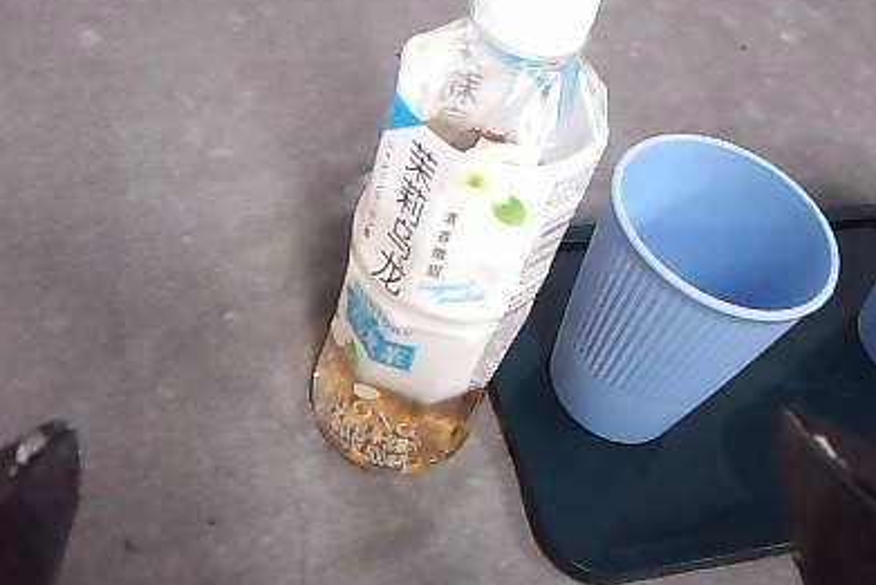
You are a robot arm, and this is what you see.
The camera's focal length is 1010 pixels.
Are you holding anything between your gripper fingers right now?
No, the gripper is empty.
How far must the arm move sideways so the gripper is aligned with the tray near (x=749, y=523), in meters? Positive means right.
+0.123
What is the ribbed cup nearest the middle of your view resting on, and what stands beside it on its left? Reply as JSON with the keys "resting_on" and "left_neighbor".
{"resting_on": "dark tray", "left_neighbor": "plastic drink bottle"}
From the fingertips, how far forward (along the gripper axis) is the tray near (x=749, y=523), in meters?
0.222
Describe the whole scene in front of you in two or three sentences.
A plastic bottle with a white and blue label and some amber liquid inside stands on a gray surface. To its right, a light blue ribbed cup sits on a dark tray, with the edge of another blue object just visible at the right side. Dark gripper tips show at the lower left and lower right.
